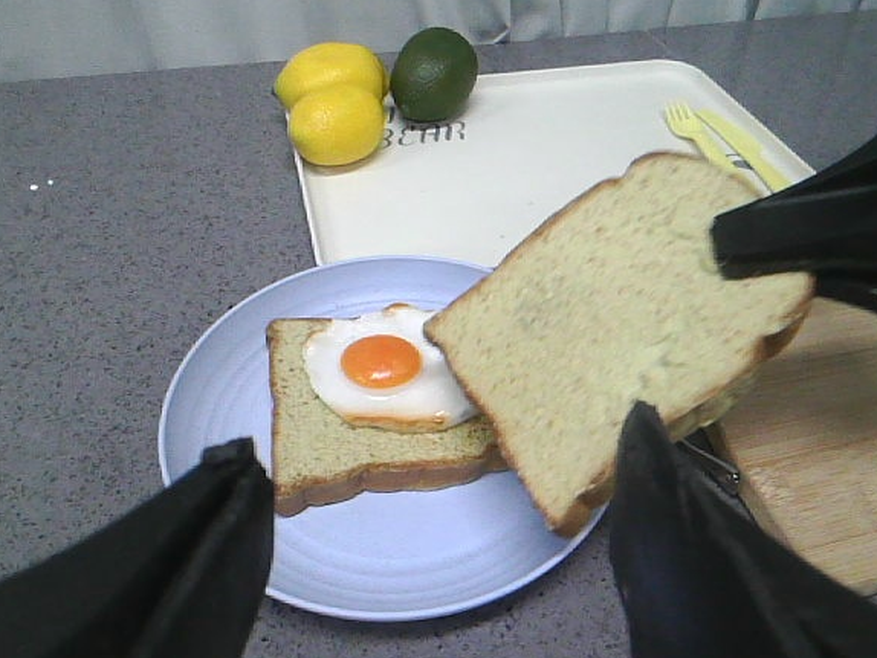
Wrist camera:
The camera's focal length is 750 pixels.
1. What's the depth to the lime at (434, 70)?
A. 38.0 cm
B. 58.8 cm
B.
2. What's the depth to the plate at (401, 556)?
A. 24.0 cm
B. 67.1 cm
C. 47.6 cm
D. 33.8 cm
D.
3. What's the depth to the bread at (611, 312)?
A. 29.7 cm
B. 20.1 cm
A.
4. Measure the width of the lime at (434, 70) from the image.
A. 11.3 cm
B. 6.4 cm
B.
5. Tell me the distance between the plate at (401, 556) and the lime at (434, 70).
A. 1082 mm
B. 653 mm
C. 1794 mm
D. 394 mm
D.
